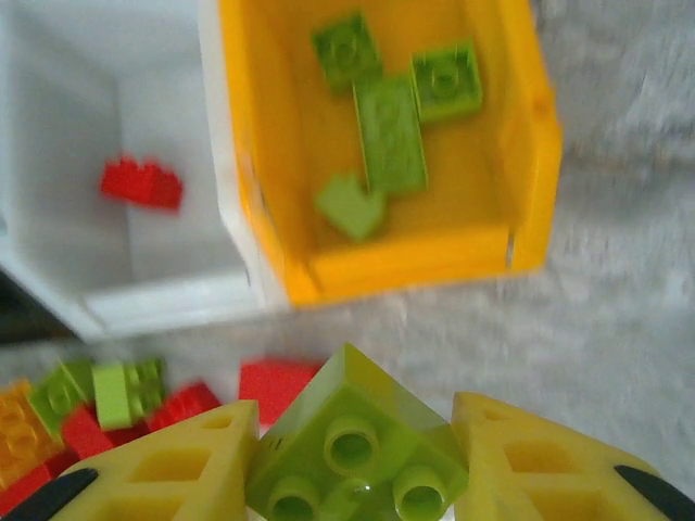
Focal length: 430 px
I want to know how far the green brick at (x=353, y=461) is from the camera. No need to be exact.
~7 centimetres.

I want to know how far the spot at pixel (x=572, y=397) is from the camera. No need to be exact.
~21 centimetres.

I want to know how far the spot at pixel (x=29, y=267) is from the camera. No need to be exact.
~20 centimetres.

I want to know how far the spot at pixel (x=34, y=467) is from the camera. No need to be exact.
~24 centimetres.

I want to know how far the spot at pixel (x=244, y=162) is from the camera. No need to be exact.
~17 centimetres.

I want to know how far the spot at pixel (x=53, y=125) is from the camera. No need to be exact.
~22 centimetres.

